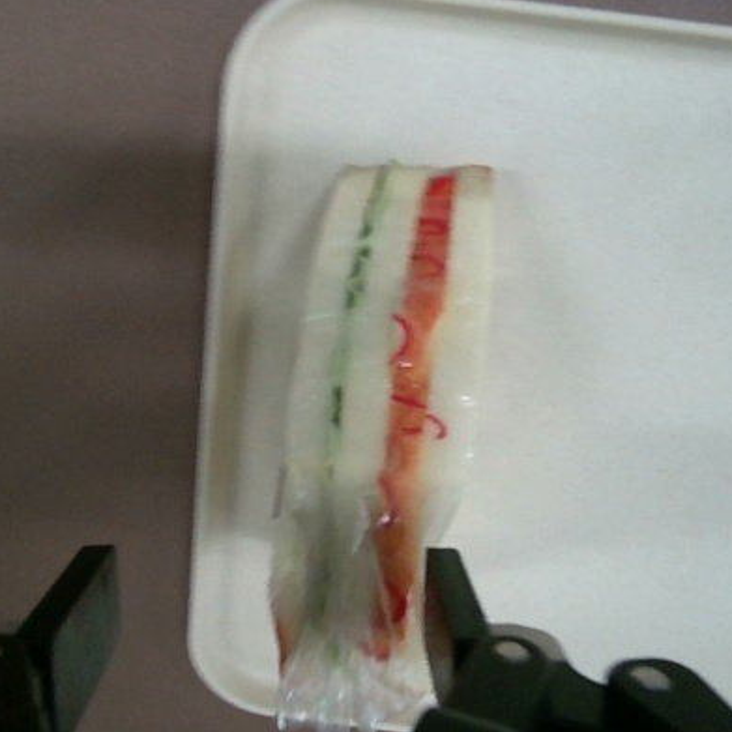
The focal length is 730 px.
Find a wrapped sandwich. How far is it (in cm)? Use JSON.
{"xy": [384, 422], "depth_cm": 16.7}
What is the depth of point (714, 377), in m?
0.248
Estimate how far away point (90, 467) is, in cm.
27.0
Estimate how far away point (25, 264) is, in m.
0.247
